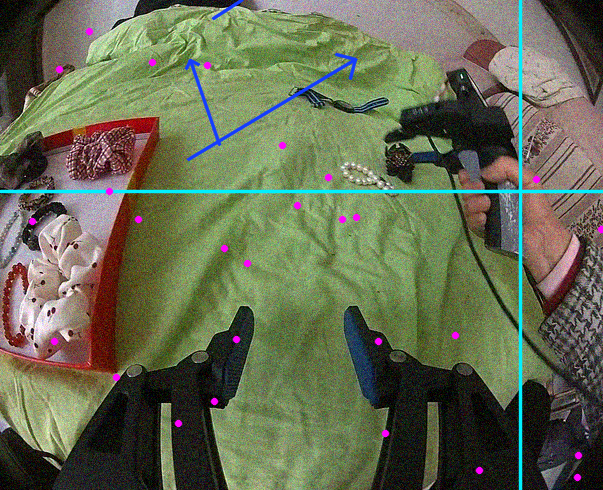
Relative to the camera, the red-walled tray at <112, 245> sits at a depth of 119mm.
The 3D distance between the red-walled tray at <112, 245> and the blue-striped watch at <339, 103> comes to 473mm.
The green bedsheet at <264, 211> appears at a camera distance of 202mm.
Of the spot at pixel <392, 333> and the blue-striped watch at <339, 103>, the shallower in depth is the spot at pixel <392, 333>.
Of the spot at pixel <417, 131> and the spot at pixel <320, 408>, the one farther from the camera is the spot at pixel <417, 131>.
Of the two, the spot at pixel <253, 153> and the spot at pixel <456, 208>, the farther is the spot at pixel <456, 208>.
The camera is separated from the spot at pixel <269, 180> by 224mm.
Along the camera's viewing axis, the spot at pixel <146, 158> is 183mm out.
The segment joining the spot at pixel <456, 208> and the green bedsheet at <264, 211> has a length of 301mm.
